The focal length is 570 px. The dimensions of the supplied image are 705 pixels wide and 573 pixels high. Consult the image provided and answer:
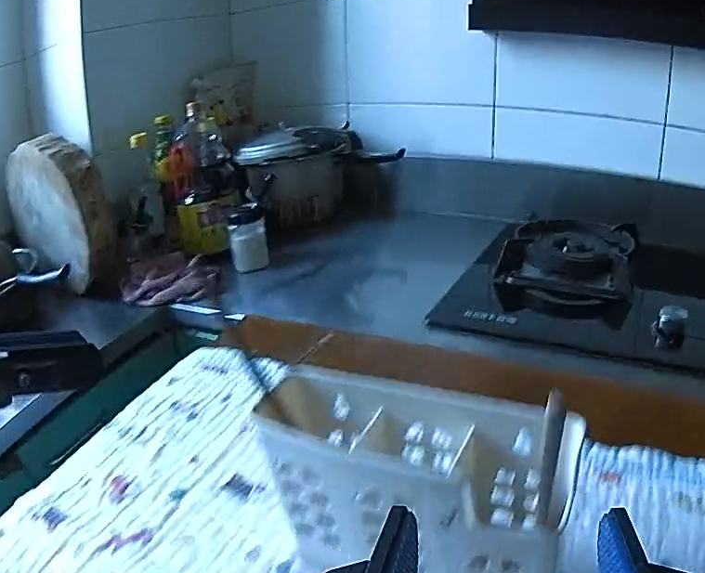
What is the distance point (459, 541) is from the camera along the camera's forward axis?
0.953 ft

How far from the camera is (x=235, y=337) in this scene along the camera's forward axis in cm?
75.1

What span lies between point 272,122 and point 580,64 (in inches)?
27.99

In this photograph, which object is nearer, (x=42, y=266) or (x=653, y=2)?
(x=653, y=2)

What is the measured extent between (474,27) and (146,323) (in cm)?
74.9

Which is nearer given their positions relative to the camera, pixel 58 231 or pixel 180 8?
pixel 58 231

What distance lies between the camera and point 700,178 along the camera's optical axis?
0.901m

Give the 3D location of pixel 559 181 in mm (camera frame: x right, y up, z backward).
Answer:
(381, 207, -1025)

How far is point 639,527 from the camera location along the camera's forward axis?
0.373 metres

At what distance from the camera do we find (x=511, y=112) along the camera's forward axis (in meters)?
1.050

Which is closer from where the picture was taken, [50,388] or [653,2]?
[50,388]

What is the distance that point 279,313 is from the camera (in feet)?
2.718

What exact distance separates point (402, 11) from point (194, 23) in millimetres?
476

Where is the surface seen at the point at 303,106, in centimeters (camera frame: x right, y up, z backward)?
(-12.8, 41.2, -127.6)

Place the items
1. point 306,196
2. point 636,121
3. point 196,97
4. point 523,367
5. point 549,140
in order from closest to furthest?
1. point 523,367
2. point 636,121
3. point 549,140
4. point 306,196
5. point 196,97

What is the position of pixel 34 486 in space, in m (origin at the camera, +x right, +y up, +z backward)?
(-0.477, -0.252, -0.700)

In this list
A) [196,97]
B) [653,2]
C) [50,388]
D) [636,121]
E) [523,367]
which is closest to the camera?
[50,388]

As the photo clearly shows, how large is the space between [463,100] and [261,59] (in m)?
0.509

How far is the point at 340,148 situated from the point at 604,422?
78.7 centimetres

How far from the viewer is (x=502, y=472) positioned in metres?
0.325

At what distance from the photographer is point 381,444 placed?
1.164 ft

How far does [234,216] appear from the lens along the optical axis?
96.1 centimetres

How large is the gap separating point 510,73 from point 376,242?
0.411m
